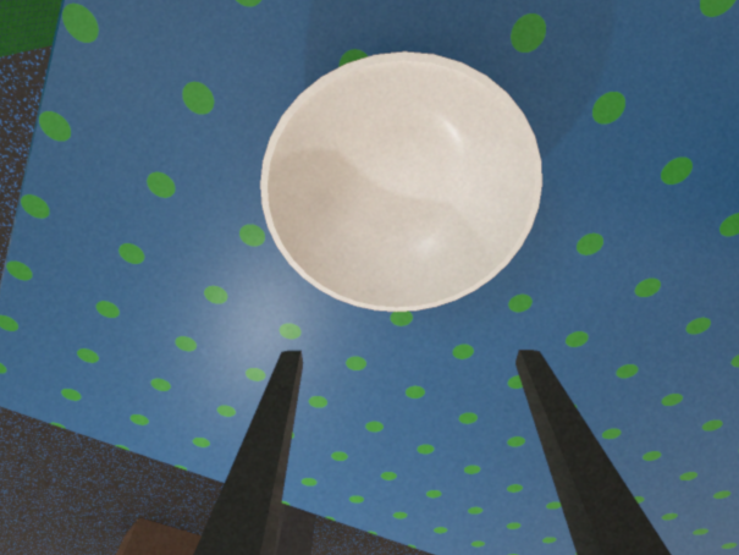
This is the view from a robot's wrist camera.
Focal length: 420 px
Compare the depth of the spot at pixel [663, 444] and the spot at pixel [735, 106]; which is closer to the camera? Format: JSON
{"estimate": "spot at pixel [735, 106]"}
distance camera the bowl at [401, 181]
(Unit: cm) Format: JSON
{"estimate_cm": 23.5}
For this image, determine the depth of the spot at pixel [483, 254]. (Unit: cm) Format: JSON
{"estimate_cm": 22.9}
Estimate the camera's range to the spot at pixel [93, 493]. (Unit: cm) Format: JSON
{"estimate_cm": 217.4}
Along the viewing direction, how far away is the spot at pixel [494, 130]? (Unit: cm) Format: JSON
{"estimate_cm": 20.0}
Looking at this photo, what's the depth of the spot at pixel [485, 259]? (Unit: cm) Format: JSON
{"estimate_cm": 22.7}
